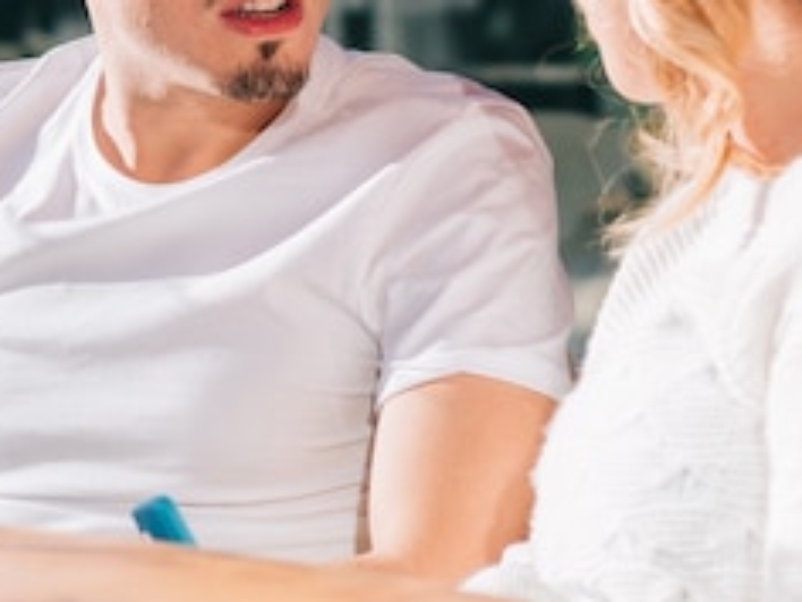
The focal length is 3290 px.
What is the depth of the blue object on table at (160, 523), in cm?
176.2
